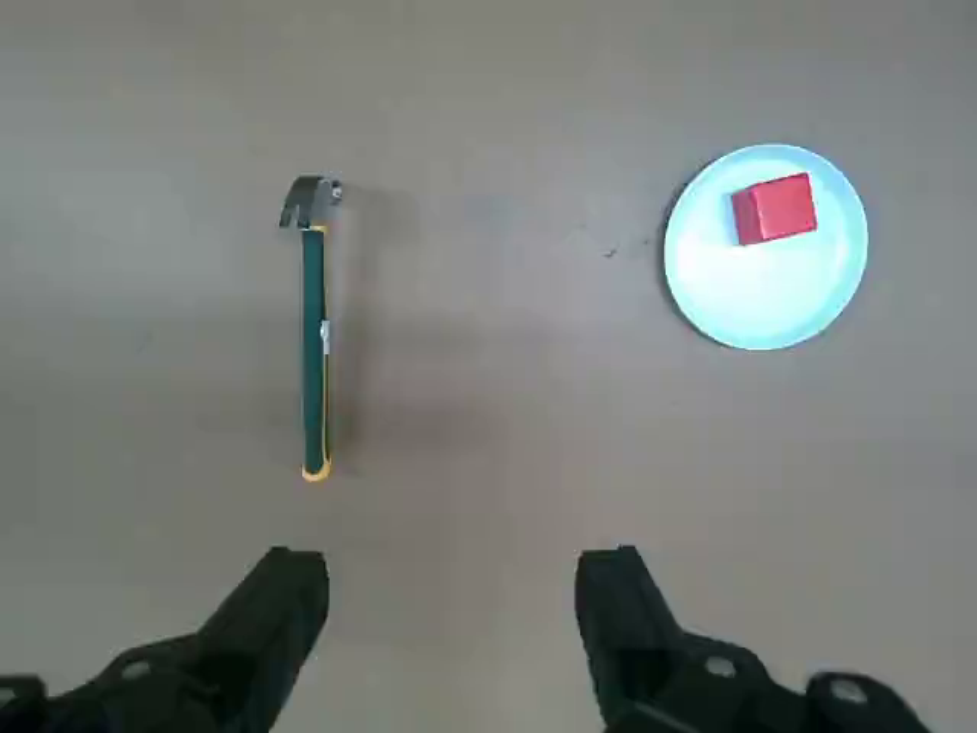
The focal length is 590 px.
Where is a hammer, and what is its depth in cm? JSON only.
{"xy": [303, 194], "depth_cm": 51.9}
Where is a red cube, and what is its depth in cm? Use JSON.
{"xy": [774, 209], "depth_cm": 49.4}
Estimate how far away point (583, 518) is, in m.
0.59
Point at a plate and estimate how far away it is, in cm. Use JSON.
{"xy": [765, 297], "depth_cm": 55.0}
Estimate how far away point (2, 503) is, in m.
0.60
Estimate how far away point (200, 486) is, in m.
0.59
